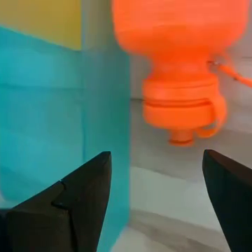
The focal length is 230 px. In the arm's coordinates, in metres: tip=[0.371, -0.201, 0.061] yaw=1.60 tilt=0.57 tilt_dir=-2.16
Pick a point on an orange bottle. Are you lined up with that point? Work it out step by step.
Orange bottle: pixel (180, 42)
Where the gripper would land: (195, 147)
Gap right in the picture: about 0.005 m, ignoring height (the point only appears left of the landing spot because of the viewpoint)
Gap up in the picture: about 0.061 m
Picture right, in the arm's axes = (cos(yaw), sin(yaw)) = (cos(1.60), sin(1.60)) = (-0.029, 1.000)
Picture up, in the arm's axes = (-sin(yaw), cos(yaw)) = (-1.000, -0.029)
Move = gap right * picture right + gap up * picture up = 0.005 * (-0.029, 1.000) + 0.061 * (-1.000, -0.029) = (-0.061, 0.003) m
Goal = tip + move = (0.371, -0.201) + (-0.061, 0.003) = (0.310, -0.198) m
Length of the move = sqrt((-0.061)^2 + 0.003^2) = 0.061 m
Lined up (within 0.02 m)? 0.061 >= 0.02, so no
